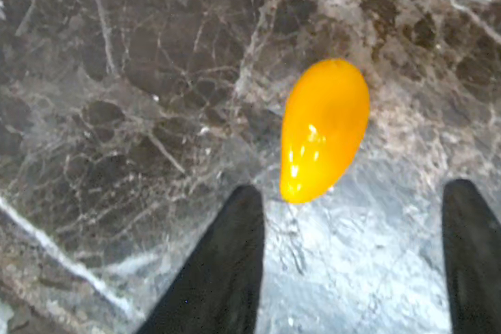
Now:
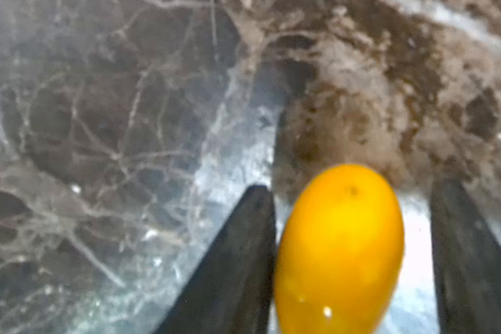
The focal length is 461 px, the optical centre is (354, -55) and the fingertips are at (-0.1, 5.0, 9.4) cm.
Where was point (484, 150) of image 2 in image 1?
[428, 57]
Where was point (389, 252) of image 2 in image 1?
[357, 102]
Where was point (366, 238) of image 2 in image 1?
[341, 90]
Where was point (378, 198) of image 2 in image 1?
[353, 73]
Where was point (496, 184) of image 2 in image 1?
[437, 82]
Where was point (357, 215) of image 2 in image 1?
[336, 77]
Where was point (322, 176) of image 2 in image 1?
[316, 64]
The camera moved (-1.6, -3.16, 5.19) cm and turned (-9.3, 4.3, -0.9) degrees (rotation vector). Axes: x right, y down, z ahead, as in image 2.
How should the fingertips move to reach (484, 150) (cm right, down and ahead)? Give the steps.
In image 1: (428, 57)
Lens distortion: small
With the camera's turn undone = (428, 57) rotated by (9.3, -4.3, 0.9) degrees = (390, -20)
Disparity in y = -20 - 150 = -170 px
Pixels from centre = -20 - (-55) = 35 px
Depth = (focal length * move down - pixels from centre * move ahead) / disparity = (461 * (-3.16) - 35 * 5.19) / (-170) = (-1456.76 - 181.65) / (-170) = -1638.41 / (-170) = 9.6 cm
Right of the camera: about 2.7 cm
Down from the camera: about 4.0 cm
Offset = (right, down, depth) - fingertips = (2.7, 4.0, 9.6) - (-0.1, 5.0, 9.4) = (2.8, -1.0, 0.2) cm
Between the fingers? maybe
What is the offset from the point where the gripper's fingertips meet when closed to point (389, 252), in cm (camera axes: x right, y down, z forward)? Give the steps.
In image 1: (357, 102)
Lens distortion: small
With the camera's turn undone = (357, 102) rotated by (9.3, -4.3, 0.9) degrees = (321, 22)
Disparity in y = 22 - 252 = -230 px
Pixels from centre = 22 - (-55) = 77 px
Depth = (focal length * move down - pixels from centre * move ahead) / disparity = (461 * (-3.16) - 77 * 5.19) / (-230) = (-1456.76 - 399.63) / (-230) = -1856.39 / (-230) = 8.1 cm
Right of the camera: about 0.6 cm
Down from the camera: about 5.1 cm
Offset = (right, down, depth) - fingertips = (0.6, 5.1, 8.1) - (-0.1, 5.0, 9.4) = (0.7, 0.1, -1.3) cm
Between the fingers? yes
